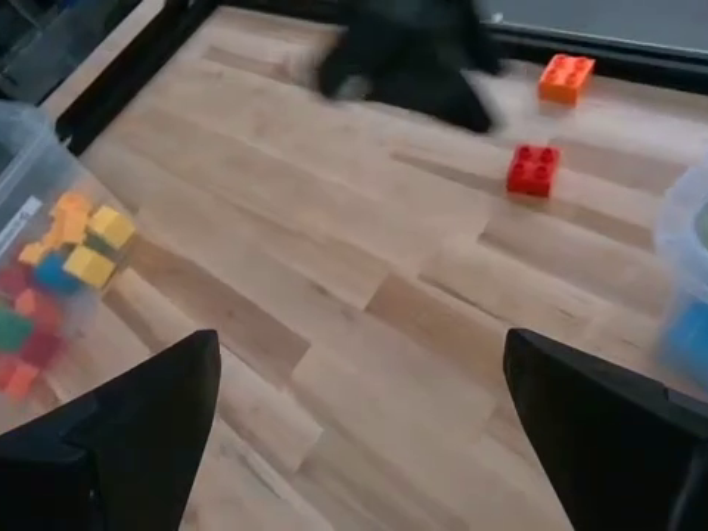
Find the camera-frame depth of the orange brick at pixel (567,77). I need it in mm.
395
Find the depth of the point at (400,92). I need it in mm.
252
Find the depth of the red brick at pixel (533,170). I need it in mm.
369
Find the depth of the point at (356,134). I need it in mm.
469
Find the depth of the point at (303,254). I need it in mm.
420
